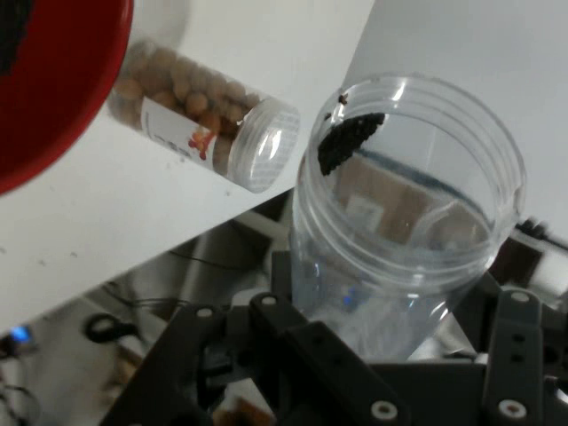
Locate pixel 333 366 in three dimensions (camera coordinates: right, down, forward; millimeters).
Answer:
(10, 30, 105)

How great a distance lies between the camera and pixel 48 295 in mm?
416

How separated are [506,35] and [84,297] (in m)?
0.861

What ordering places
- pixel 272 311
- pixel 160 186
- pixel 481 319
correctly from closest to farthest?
pixel 272 311 → pixel 481 319 → pixel 160 186

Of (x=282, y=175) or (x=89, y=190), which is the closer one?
(x=89, y=190)

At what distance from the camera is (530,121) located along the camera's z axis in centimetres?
99.6

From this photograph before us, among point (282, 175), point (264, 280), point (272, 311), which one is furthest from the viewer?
point (264, 280)

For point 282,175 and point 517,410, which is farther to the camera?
point 282,175

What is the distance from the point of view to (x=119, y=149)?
41.2cm

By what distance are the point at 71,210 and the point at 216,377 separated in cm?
29.6

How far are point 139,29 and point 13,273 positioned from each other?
0.619ft

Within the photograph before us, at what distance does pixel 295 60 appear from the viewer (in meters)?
0.632

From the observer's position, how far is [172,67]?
0.361 meters

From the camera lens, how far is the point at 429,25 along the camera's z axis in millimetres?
1022

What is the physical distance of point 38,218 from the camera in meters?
0.369

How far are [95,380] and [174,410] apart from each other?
1.893 meters

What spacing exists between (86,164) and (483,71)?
0.833 meters

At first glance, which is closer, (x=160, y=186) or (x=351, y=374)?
(x=351, y=374)

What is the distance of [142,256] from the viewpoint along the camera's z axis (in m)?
0.516

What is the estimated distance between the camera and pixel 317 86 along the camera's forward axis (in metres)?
0.734

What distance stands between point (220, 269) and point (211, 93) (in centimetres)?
119.2

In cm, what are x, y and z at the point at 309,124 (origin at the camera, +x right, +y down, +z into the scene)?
(3.6, -12.7, 77.7)

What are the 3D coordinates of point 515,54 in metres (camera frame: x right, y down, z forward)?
(0.412, -0.283, 0.970)
